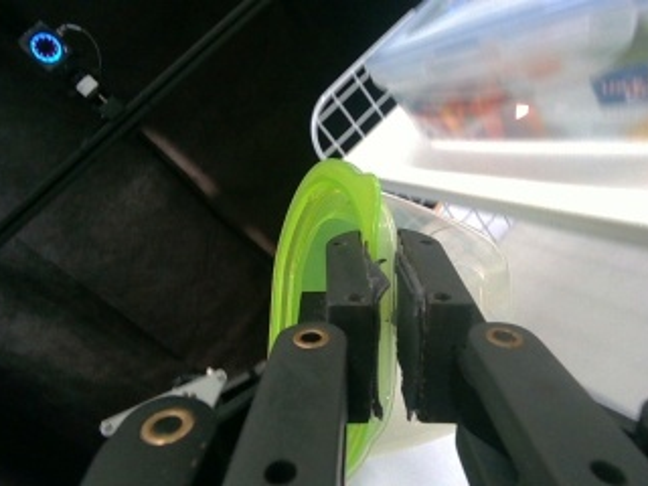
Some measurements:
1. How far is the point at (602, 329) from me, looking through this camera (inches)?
12.6in or so.
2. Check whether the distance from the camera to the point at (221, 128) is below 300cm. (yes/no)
Yes.
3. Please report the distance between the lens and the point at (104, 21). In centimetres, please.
106.6cm from the camera.
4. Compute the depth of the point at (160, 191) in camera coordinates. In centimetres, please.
119.8cm.
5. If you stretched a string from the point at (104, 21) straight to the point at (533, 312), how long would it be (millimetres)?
approx 1154mm
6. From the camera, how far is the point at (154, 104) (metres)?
Roughly 1.094m.
